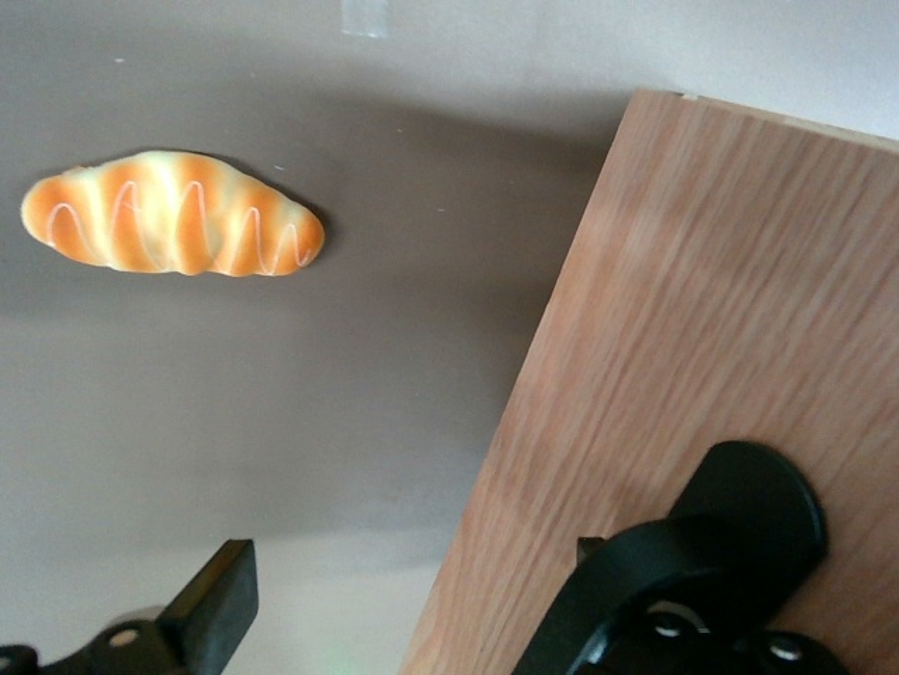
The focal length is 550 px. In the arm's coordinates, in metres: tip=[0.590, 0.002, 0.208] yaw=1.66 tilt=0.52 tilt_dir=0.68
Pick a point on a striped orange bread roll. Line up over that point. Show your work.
Striped orange bread roll: at (173, 214)
Going straight down, the gripper lands at: (324, 248)
Gap right in the picture: about -0.070 m
Gap up in the picture: about 0.042 m
Picture right, in the arm's axes = (cos(yaw), sin(yaw)) = (cos(1.66), sin(1.66)) = (-0.089, 0.996)
Picture up, in the arm's axes = (-sin(yaw), cos(yaw)) = (-0.996, -0.089)
Move = gap right * picture right + gap up * picture up = -0.070 * (-0.089, 0.996) + 0.042 * (-0.996, -0.089) = (-0.036, -0.073) m
New position = tip + move = (0.590, 0.002) + (-0.036, -0.073) = (0.554, -0.071) m
Distance to move = sqrt((-0.036)^2 + (-0.073)^2) = 0.081 m
Lined up already (within 0.02 m)? 0.081 >= 0.02, so no
